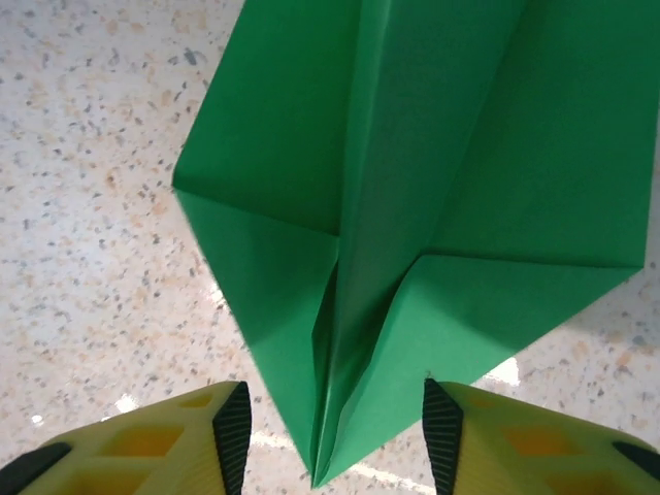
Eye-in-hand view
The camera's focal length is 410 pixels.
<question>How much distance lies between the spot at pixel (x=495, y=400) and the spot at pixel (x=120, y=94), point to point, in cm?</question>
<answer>13.7 cm.</answer>
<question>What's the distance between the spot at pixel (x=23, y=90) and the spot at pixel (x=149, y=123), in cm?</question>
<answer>5.1 cm.</answer>
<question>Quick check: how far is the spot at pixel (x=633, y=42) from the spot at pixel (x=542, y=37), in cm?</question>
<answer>1.7 cm.</answer>
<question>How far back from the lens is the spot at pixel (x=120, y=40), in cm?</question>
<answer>12.3 cm.</answer>
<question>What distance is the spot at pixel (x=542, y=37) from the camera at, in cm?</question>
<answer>8.8 cm.</answer>
